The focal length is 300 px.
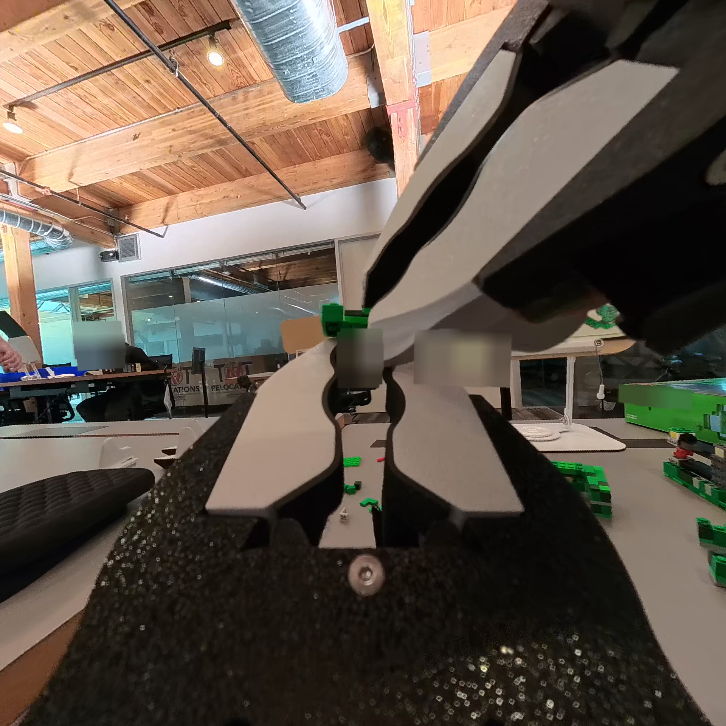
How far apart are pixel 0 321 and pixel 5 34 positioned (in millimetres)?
1937

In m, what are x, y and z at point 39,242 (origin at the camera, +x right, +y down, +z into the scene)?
(-4.430, -1.644, 4.172)

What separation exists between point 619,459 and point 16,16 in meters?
3.748

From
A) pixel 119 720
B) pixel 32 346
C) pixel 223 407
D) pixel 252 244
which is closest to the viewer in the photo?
pixel 119 720

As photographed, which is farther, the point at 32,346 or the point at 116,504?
the point at 32,346

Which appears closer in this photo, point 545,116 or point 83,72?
point 545,116

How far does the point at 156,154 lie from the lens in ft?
10.481

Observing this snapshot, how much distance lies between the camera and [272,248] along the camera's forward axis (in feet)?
14.359

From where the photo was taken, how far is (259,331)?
180.06 inches

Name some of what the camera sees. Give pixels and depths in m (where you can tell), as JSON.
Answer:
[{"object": "green box", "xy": [675, 404]}, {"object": "small green lego assembly", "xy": [342, 320]}, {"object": "grey table", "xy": [648, 550], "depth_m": 0.252}]

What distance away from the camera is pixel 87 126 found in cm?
319.5

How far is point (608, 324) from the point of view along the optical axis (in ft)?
1.679

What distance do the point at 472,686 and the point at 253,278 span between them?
499.8 cm

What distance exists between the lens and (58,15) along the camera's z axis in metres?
1.882

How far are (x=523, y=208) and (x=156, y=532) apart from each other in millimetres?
95

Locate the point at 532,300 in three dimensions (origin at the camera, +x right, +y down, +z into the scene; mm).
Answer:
(38, -14, 69)

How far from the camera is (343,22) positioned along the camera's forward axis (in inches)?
94.30

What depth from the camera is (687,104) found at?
41 millimetres
